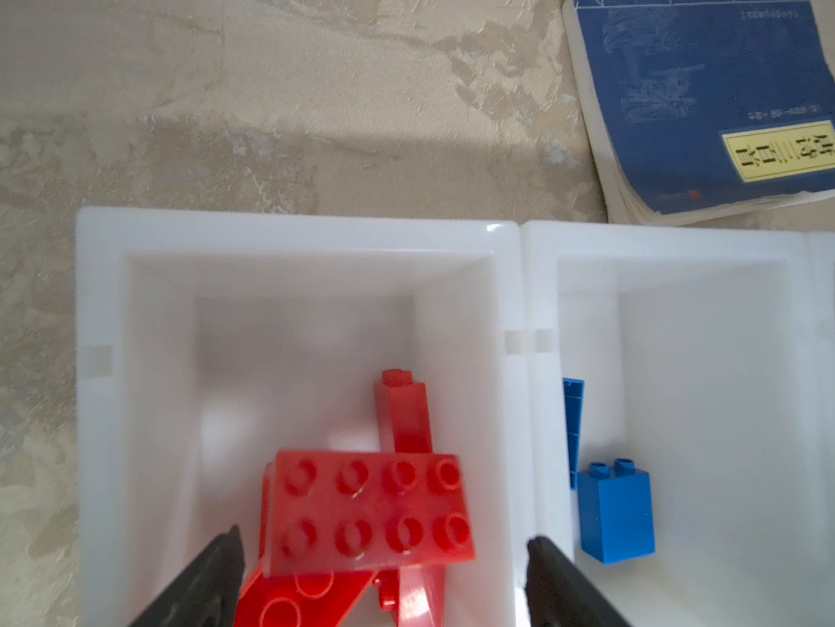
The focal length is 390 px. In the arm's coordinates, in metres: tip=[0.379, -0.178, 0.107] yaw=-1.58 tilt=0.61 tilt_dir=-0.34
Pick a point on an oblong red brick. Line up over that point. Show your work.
Oblong red brick: pixel (371, 513)
Where the gripper would land: (366, 530)
Offset right in the picture ~ 0.002 m
Offset up in the picture ~ 0.004 m
Picture right, in the arm's axes = (cos(yaw), sin(yaw)) = (cos(-1.58), sin(-1.58)) = (-0.009, -1.000)
Picture up, in the arm's axes = (-sin(yaw), cos(yaw)) = (1.000, -0.009)
Move = offset right * picture right + offset up * picture up = 0.002 * (-0.009, -1.000) + 0.004 * (1.000, -0.009) = (0.004, -0.002) m
Goal = tip + move = (0.379, -0.178) + (0.004, -0.002) = (0.383, -0.180) m
Length of the move = sqrt(0.004**2 + (-0.002)**2) = 0.004 m
Lined up to begin with (within 0.02 m)? 0.004 < 0.02, so yes
